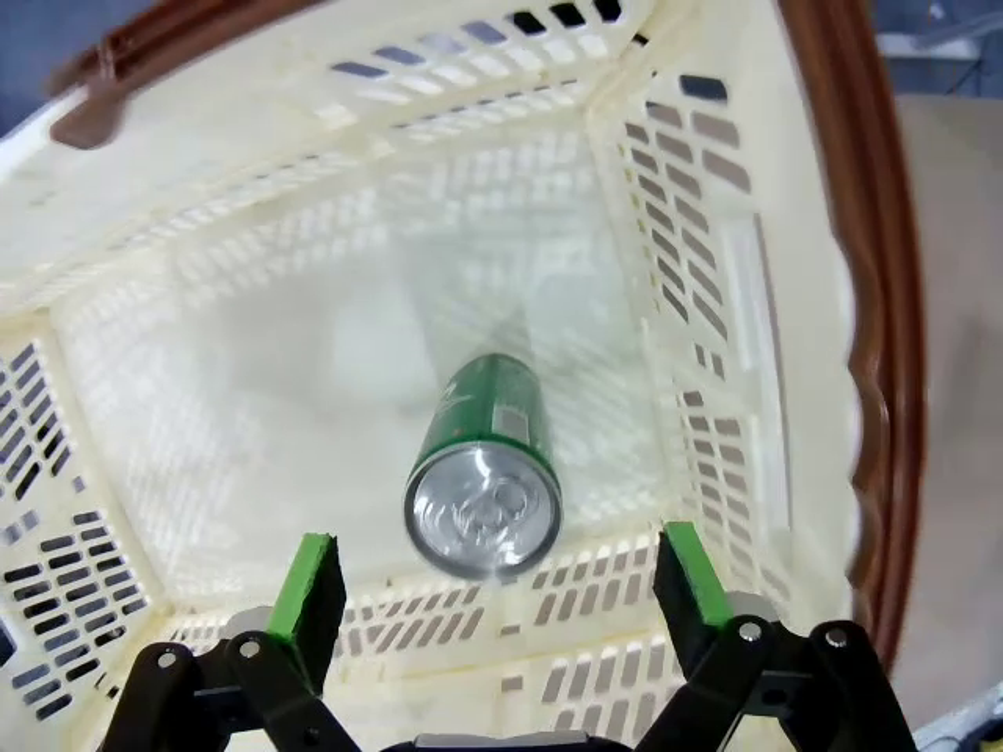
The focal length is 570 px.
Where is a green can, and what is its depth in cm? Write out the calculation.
Location: (486, 470)
Edges: (414, 466), (552, 466)
Size in the image = 552 - 414 = 138 px
Physical size ≈ 4.3 cm
Distance from the camera = focal length × physical size / size in the image = 570 × 4.3 / 138 = 17.8 cm
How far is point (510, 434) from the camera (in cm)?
18.0
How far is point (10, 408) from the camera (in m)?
0.245
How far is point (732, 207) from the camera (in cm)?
13.8
